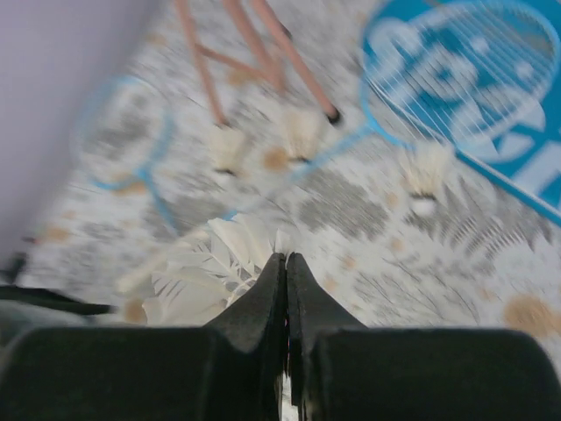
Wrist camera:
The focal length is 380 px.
Query: Could you tell me the width of the white feather shuttlecock at (423,162)? Measure in inches. Format: JSON
Result: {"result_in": 1.9}
Query: Length of the white feather shuttlecock at (423,162) (longest side)? Measure in inches. Format: JSON
Result: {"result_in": 2.7}
